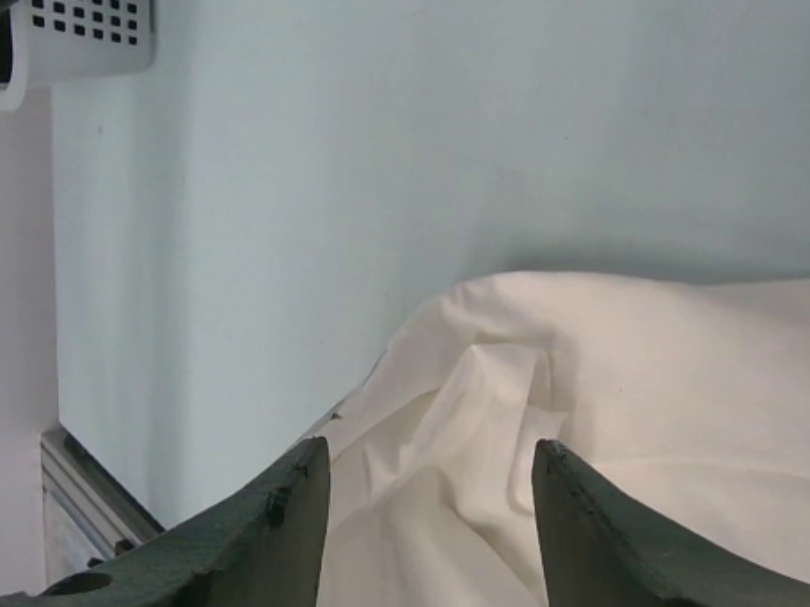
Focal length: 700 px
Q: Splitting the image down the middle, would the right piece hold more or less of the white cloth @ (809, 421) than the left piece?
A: More
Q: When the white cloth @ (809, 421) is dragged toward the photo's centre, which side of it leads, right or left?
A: Left
